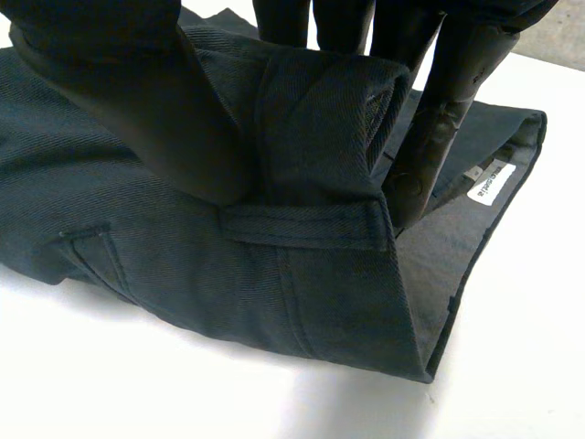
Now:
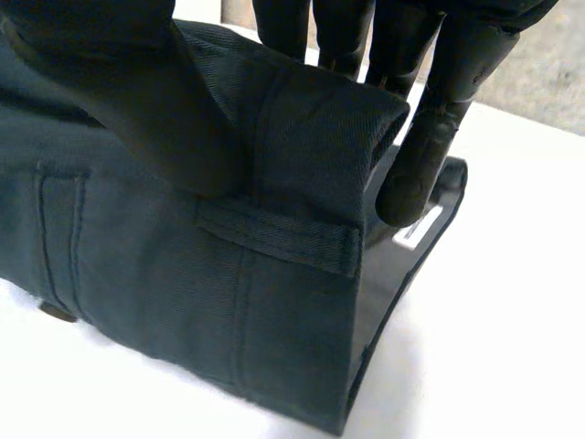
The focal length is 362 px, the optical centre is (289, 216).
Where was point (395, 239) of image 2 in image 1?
[469, 195]
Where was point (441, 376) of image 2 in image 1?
[533, 326]
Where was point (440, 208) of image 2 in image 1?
[513, 166]
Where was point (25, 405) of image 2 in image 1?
[140, 338]
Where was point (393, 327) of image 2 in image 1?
[478, 279]
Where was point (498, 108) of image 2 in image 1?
[564, 64]
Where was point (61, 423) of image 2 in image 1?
[175, 355]
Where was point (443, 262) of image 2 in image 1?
[522, 218]
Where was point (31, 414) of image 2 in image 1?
[147, 346]
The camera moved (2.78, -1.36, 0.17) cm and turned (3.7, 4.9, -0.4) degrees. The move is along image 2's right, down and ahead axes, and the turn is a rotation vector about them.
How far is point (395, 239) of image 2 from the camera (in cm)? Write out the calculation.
Match in image 1: (469, 195)
Lens distortion: small
Corrected for the turn = (469, 195) rotated by (-3.7, -4.9, 0.4) degrees = (432, 220)
Parallax in x = 432 - 395 = 37 px
Pixels from centre = 432 - 289 = 143 px
Depth = (focal length * move right - pixels from centre * move ahead) / parallax = (362 * 2.78 - 143 * 0.17) / 37 = (1006.36 - 24.31) / 37 = 982.05 / 37 = 26.5 cm
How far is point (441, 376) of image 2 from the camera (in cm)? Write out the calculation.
Match in image 1: (533, 326)
Lens distortion: small
Corrected for the turn = (533, 326) rotated by (-3.7, -4.9, 0.4) degrees = (494, 347)
Parallax in x = 494 - 441 = 53 px
Pixels from centre = 494 - 289 = 205 px
Depth = (focal length * move right - pixels from centre * move ahead) / parallax = (362 * 2.78 - 205 * 0.17) / 53 = (1006.36 - 34.85) / 53 = 971.51 / 53 = 18.3 cm
